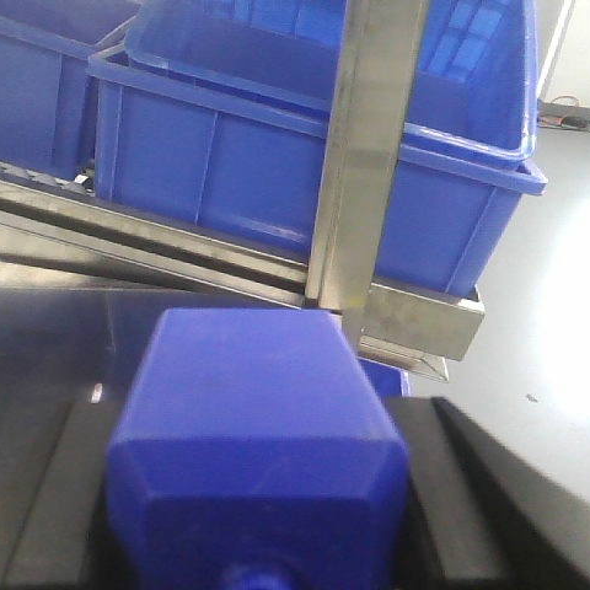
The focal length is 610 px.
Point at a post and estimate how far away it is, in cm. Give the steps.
Pixel: (363, 161)
Edges: (324, 160), (394, 174)
Span in pixels = √((394 - 324)² + (174 - 160)²) = 71 px
Real span ≈ 6.2 cm
Distance = focal length · real span / span in pixels = 610 · 6.2 / 71 = 53.3 cm
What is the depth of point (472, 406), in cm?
150.5
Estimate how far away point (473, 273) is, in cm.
63.7
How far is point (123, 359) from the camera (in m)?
0.510
